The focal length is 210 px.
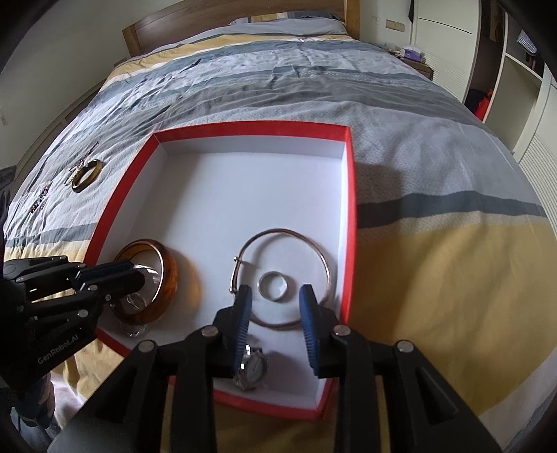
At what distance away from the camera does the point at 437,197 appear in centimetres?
14.8

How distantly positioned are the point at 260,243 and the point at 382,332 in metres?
0.104

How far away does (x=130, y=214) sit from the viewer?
0.579 ft

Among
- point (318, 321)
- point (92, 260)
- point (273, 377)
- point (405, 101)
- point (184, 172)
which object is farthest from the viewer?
point (405, 101)

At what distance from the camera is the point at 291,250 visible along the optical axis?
15.2 centimetres

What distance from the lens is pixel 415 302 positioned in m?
0.112

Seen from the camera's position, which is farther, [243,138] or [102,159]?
[102,159]

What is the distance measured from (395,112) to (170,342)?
377 mm

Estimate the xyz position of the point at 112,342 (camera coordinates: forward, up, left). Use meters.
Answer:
(0.105, -0.077, 0.117)

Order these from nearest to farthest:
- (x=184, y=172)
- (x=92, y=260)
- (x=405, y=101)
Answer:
(x=92, y=260) → (x=184, y=172) → (x=405, y=101)

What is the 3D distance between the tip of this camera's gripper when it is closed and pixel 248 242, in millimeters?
46

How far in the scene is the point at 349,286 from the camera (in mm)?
101

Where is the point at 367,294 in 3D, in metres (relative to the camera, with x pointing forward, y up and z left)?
(0.123, -0.038, -0.058)

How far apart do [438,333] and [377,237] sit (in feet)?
0.271

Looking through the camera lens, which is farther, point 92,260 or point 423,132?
point 423,132

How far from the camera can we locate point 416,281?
11.9cm

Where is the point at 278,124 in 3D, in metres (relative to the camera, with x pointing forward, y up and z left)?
(0.167, 0.095, -0.002)

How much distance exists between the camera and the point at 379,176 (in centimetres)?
17.1

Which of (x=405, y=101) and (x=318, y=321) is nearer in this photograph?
(x=318, y=321)

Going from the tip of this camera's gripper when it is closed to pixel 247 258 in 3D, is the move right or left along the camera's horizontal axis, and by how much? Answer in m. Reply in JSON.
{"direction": "left", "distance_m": 0.021}

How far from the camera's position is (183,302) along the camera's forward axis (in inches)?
5.55

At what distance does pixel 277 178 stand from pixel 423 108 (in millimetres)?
311

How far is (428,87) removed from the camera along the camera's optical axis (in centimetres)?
31.8

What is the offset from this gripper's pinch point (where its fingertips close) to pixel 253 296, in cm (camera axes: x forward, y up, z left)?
(1.0, -0.5, 1.6)

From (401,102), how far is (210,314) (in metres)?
0.399

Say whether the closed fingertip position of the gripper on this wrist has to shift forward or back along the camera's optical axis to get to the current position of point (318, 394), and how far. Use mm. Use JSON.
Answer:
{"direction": "back", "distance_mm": 30}

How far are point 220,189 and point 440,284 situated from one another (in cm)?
19.4
